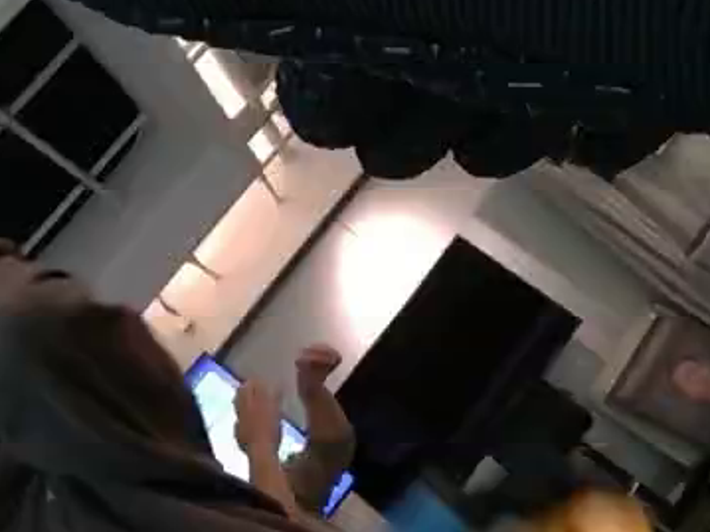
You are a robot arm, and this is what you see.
<question>Point (178, 525) — depth, in inches? Leave out the unit.</question>
<answer>21.0</answer>
<question>For this image, determine the depth of point (0, 303). [inches] Leave out the unit.</question>
<answer>22.5</answer>
<question>What's the distance from my viewpoint to point (76, 313), in inches? Leave out the unit.</question>
<answer>23.0</answer>
<question>Is point (12, 329) or is point (531, 44) the farther one from the camera?</question>
<answer>point (12, 329)</answer>
<question>Which lies at the greater depth: point (566, 40) or point (70, 523)?</question>
<answer>point (70, 523)</answer>
<question>How long would a straight line from point (70, 523) to point (178, 525) be, in inches? Leave out the unit.</question>
<answer>3.3</answer>
<question>What is the distance between point (566, 40) and point (76, 313), measured point to point, in inches? Leave out the unit.</question>
<answer>22.1</answer>
